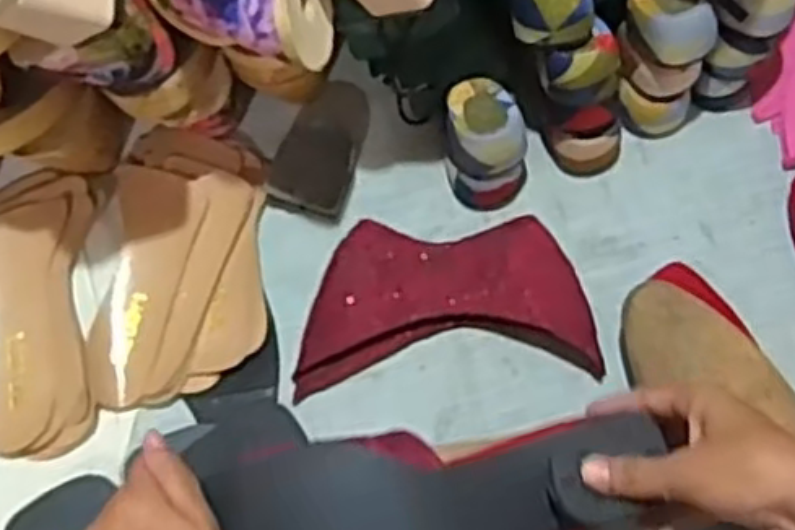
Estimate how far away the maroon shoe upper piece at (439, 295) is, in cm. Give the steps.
Edges: (295, 359), (598, 333)
Actual span ≈ 19.9 cm
Span in the image = sqrt((598 - 295)^2 + (359 - 333)^2) = 304 px
Focal length ≈ 1000 px
Distance = focal length * actual span / span in the image = 1000 * 19.9 / 304 = 65.5 cm
